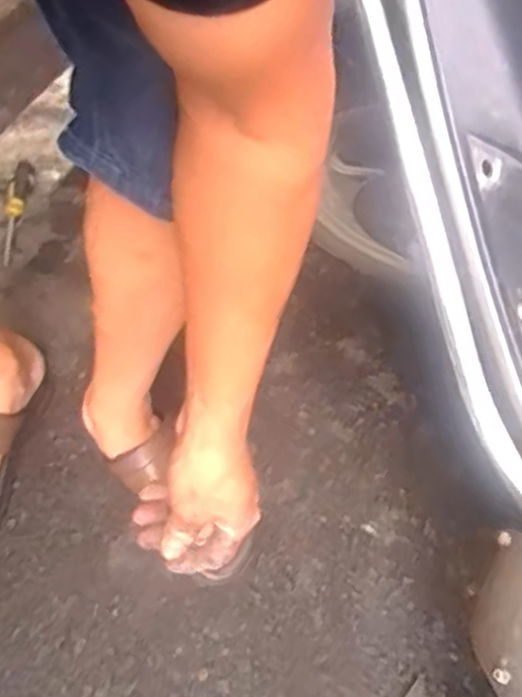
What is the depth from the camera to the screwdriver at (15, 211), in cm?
110.9
